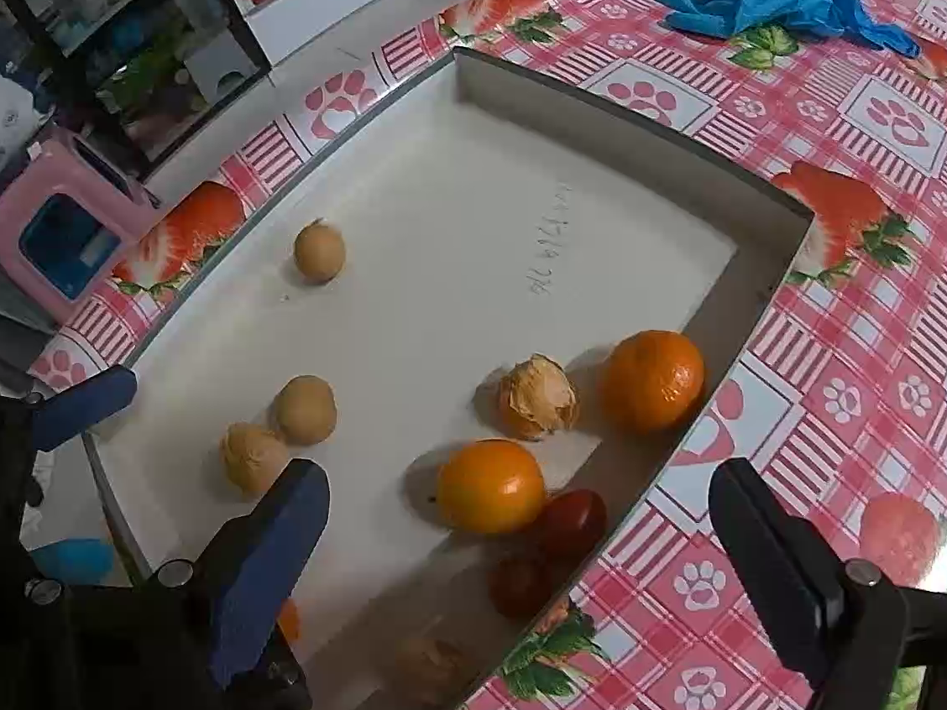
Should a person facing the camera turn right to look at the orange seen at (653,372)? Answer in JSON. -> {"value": "no"}
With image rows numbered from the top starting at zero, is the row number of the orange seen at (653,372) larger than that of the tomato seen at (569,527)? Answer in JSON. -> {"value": "no"}
